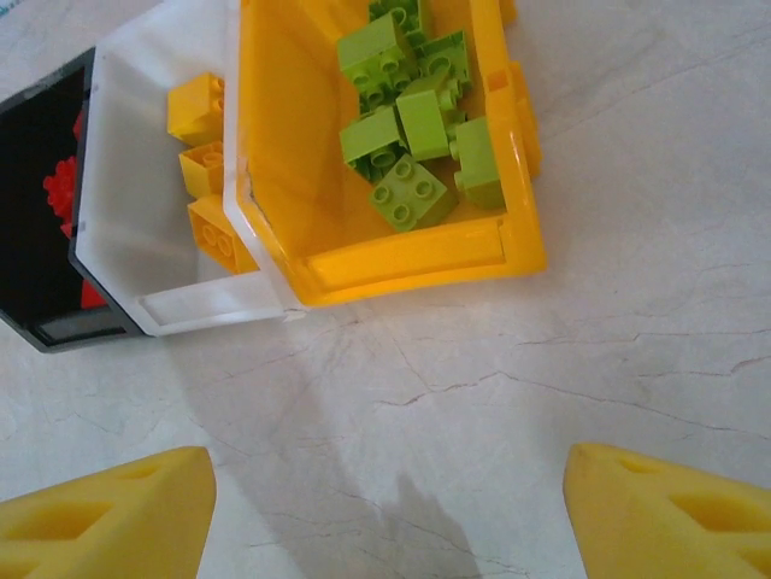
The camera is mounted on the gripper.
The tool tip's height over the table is fourteen centimetres.
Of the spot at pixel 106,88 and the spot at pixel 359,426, the spot at pixel 359,426 is lower.
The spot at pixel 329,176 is two centimetres above the table.
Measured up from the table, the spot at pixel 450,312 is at zero centimetres.
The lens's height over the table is twenty-three centimetres.
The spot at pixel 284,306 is four centimetres above the table.
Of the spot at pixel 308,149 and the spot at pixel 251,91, the spot at pixel 251,91 is higher.
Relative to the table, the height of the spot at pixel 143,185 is five centimetres.
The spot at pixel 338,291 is four centimetres above the table.
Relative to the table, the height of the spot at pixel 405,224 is two centimetres.
